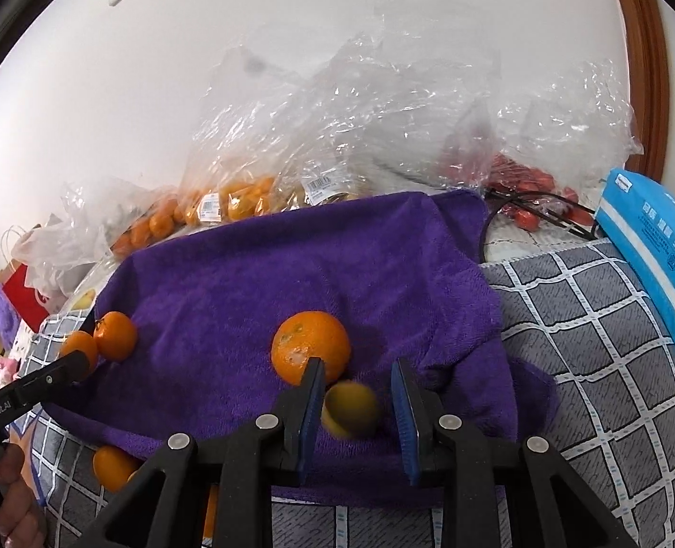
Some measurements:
Tell me how much more distant the spot at (191, 79) is than the smaller orange near (310, 345). Reply in plain English.
I'd say 19.5 cm.
Please determine how far apart the smaller orange near (310, 345) and the spot at (567, 230) are. Reply in plain English.
23.5 cm
The spot at (164, 435) vs the small yellow fruit near (351, 408), which is nearer the lens? Reply in plain English.
Going with the small yellow fruit near (351, 408).
Which lies at the greater depth: the spot at (505, 252) or the spot at (360, 352)? Reply in plain English.
Looks like the spot at (505, 252).
what is distance of the spot at (385, 272) to the camera
Reply in plain English.
20.8 cm, roughly.
